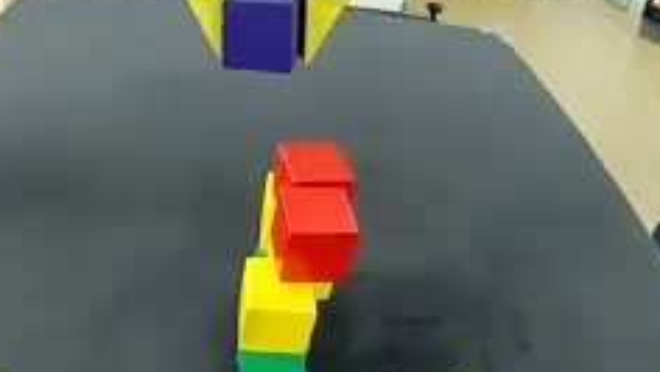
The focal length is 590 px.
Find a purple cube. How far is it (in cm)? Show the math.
Pixel: (264, 20)
Edges: (225, 30), (297, 30)
Span in pixels = 297 - 225 = 72 px
Real span ≈ 3.0 cm
Depth = focal length · real span / span in pixels = 590 · 3.0 / 72 = 24.6 cm
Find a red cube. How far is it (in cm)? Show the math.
Pixel: (311, 230)
Edges: (317, 188), (317, 281)
Span in pixels = 281 - 188 = 93 px
Real span ≈ 3.9 cm
Depth = focal length · real span / span in pixels = 590 · 3.9 / 93 = 24.7 cm
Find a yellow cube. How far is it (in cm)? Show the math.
Pixel: (275, 323)
Edges: (242, 304), (315, 308)
Span in pixels = √((315 - 242)² + (308 - 304)²) = 73 px
Real span ≈ 3.1 cm
Depth = focal length · real span / span in pixels = 590 · 3.1 / 73 = 25.1 cm
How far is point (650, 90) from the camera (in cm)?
270.1
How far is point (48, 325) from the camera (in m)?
0.324
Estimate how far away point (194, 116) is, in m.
0.521
